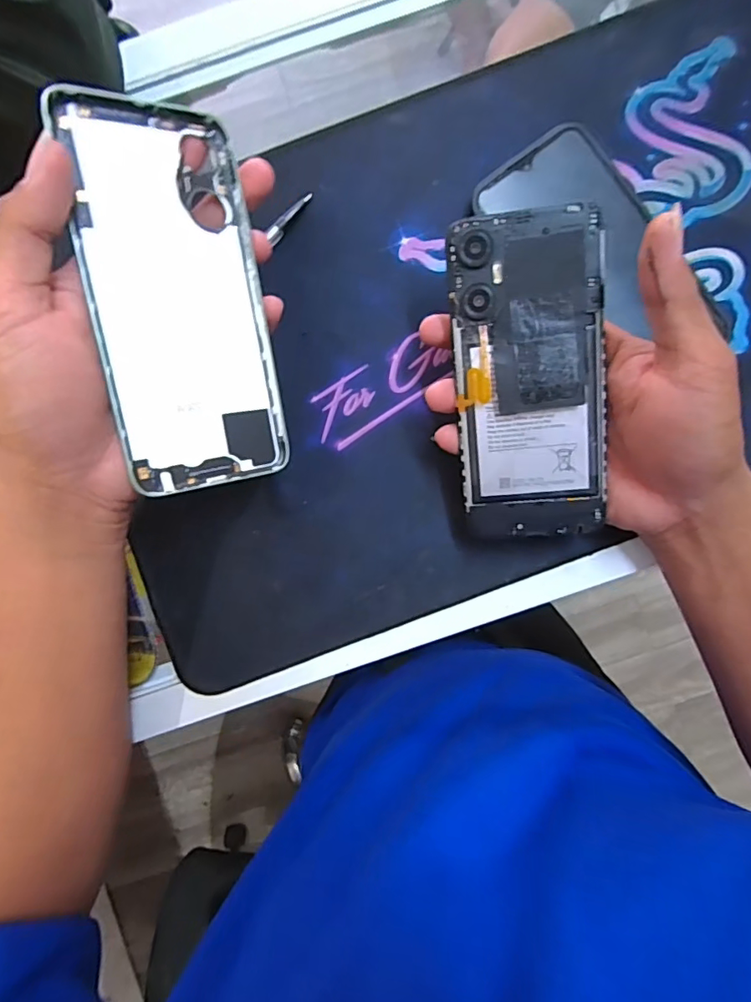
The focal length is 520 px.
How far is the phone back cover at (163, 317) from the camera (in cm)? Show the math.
Edges: (127, 96), (223, 485)
Actual span parallel to the image plane ≈ 18.3 cm
Span in pixels = √((223 − 127)² + (485 − 96)²) = 401 px
Depth = focal length × actual span / span in pixels = 520 × 18.3 / 401 = 23.7 cm
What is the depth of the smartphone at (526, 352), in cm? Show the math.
Edges: (524, 210), (529, 536)
Actual span parallel to the image plane ≈ 16.4 cm
Span in pixels = √((529 − 524)² + (536 − 210)²) = 326 px
Depth = focal length × actual span / span in pixels = 520 × 16.4 / 326 = 26.2 cm
